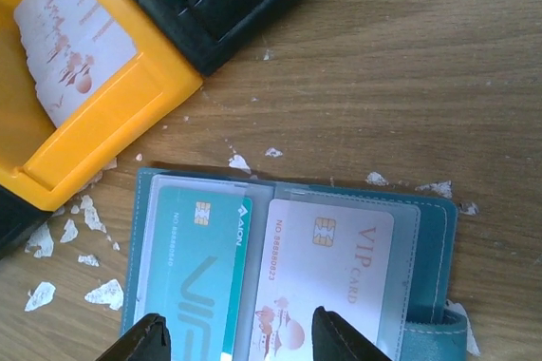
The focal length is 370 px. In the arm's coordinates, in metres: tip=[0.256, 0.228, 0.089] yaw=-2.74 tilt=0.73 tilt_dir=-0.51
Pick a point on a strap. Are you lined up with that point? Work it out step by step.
Strap: pixel (433, 355)
Where the gripper would land if lowered vertically: (318, 298)
Error right in the picture ≈ 0.042 m
Error up in the picture ≈ -0.018 m
Picture right, in the arm's axes = (cos(yaw), sin(yaw)) = (cos(-2.74), sin(-2.74)) = (-0.920, -0.391)
Picture up, in the arm's axes = (-sin(yaw), cos(yaw)) = (0.391, -0.920)
Move = error right * picture right + error up * picture up = 0.042 * (-0.920, -0.391) + (-0.018) * (0.391, -0.920) = (-0.046, 0.000) m
New position = tip + move = (0.256, 0.228) + (-0.046, 0.000) = (0.210, 0.228) m
Distance to move = sqrt((-0.046)^2 + 0.000^2) = 0.046 m
Lined up (within 0.02 m)? 0.046 >= 0.02, so no
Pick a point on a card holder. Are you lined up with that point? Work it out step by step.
Card holder: pixel (310, 237)
Where the gripper would land if lowered vertically: (318, 298)
Error right in the picture ≈ -0.002 m
Error up in the picture ≈ 0.025 m
Picture right, in the arm's axes = (cos(yaw), sin(yaw)) = (cos(-2.74), sin(-2.74)) = (-0.920, -0.391)
Picture up, in the arm's axes = (-sin(yaw), cos(yaw)) = (0.391, -0.920)
Move = error right * picture right + error up * picture up = -0.002 * (-0.920, -0.391) + 0.025 * (0.391, -0.920) = (0.012, -0.022) m
New position = tip + move = (0.256, 0.228) + (0.012, -0.022) = (0.268, 0.206) m
Distance to move = sqrt(0.012^2 + (-0.022)^2) = 0.025 m
Lined up (within 0.02 m)? 0.025 >= 0.02, so no
